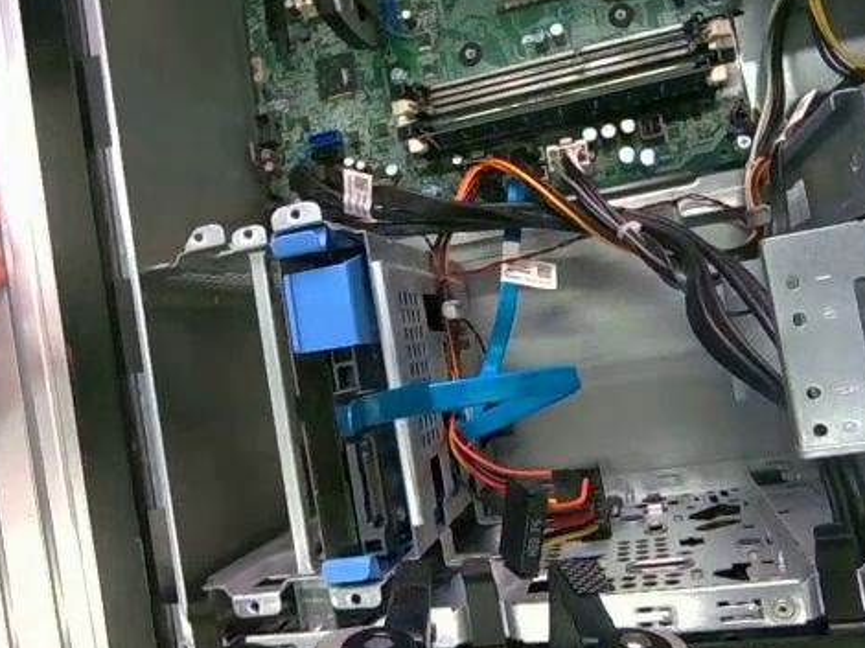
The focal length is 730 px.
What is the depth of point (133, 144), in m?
0.274
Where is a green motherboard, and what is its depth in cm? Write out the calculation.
Pixel: (444, 10)
Endpoints: (249, 28), (731, 28)
Apparent size = 731 - 249 = 482 px
Physical size ≈ 24.9 cm
Distance = focal length · physical size / apparent size = 730 · 24.9 / 482 = 37.7 cm
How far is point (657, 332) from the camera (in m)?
0.365
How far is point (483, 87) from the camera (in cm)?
36.3
